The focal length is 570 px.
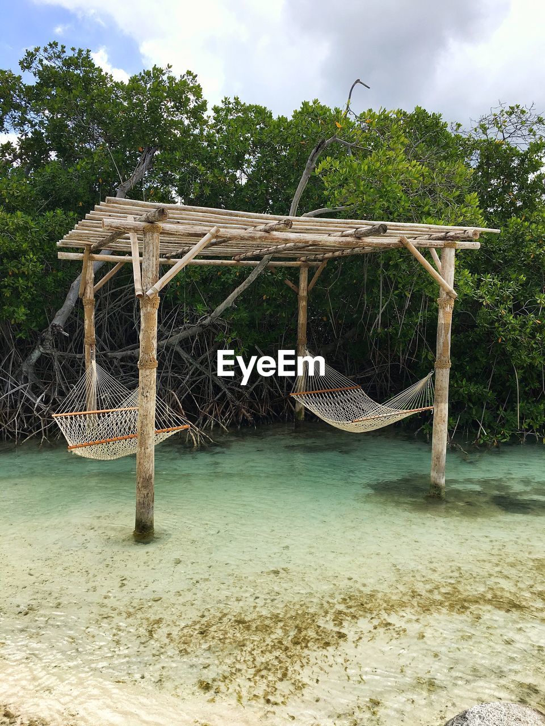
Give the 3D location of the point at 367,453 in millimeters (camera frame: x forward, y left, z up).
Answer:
(5219, -876, -834)

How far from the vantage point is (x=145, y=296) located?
9.59 feet

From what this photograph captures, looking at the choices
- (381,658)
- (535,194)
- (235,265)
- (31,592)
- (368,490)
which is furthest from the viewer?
(535,194)

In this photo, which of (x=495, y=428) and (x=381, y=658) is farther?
(x=495, y=428)

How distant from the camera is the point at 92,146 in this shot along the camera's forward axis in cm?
587

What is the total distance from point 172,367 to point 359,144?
10.2 ft

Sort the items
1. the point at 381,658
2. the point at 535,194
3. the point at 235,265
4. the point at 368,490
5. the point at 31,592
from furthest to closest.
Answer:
1. the point at 535,194
2. the point at 235,265
3. the point at 368,490
4. the point at 31,592
5. the point at 381,658

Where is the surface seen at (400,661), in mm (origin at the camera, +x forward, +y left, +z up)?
(2055, -464, -1082)

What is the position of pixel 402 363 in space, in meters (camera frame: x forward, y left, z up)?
(6.17, -1.41, 0.00)

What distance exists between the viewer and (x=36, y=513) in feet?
11.6

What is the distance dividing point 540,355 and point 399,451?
1.50m

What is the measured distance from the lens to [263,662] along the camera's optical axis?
6.65 ft

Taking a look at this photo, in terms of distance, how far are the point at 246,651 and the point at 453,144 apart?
5517 mm

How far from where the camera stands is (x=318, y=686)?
6.27 ft

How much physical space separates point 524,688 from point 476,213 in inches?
144

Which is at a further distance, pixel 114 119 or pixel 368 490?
pixel 114 119

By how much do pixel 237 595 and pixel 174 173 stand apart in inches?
170

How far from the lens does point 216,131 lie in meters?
5.82

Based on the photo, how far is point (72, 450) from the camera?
3393mm

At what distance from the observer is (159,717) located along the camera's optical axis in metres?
1.77

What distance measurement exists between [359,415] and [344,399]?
0.43m

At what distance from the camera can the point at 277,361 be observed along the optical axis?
6.43 meters

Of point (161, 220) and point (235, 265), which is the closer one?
point (161, 220)
